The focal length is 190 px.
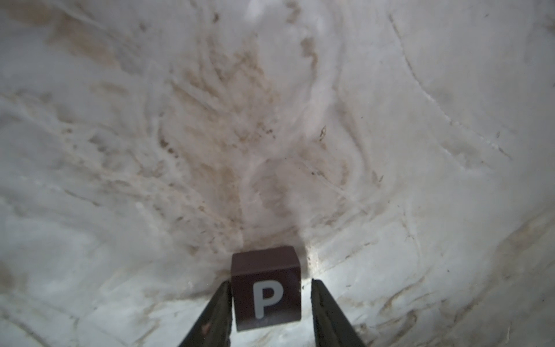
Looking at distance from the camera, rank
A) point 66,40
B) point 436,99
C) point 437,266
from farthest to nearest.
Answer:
1. point 437,266
2. point 436,99
3. point 66,40

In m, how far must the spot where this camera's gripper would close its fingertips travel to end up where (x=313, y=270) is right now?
0.023

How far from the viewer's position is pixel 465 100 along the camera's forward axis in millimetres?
93

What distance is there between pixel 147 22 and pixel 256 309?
111 mm

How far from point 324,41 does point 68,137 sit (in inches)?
4.05

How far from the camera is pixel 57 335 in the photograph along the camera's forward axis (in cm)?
8.9

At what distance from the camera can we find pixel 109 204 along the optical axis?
8.0 centimetres

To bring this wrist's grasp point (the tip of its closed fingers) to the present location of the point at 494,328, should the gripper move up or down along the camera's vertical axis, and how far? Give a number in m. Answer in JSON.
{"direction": "down", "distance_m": 0.048}

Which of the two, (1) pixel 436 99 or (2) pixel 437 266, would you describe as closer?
(1) pixel 436 99

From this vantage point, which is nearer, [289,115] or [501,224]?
[289,115]

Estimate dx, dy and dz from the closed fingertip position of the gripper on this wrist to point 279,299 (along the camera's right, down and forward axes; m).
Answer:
(0.002, -0.002, -0.010)

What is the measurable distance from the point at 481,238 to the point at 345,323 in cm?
11.1

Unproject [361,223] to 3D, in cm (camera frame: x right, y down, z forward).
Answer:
(4.4, 2.1, 10.0)

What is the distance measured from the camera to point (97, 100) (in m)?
0.071

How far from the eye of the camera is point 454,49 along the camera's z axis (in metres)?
0.087

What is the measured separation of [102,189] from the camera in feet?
0.255

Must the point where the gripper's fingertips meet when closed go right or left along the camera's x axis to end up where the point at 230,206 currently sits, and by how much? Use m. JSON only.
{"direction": "left", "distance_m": 0.020}

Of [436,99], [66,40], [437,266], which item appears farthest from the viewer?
[437,266]

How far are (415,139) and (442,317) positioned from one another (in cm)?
11.5

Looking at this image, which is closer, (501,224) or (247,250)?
(247,250)

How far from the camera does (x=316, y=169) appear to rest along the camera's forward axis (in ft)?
0.294

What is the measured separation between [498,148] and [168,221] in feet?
0.551

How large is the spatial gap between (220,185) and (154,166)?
0.089 feet

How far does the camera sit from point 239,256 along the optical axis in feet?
0.292

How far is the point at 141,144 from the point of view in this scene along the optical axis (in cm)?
7.6

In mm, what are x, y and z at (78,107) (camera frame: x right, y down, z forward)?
(-71, -25, 70)

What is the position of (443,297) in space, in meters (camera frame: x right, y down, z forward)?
(0.106, 0.069, 0.122)
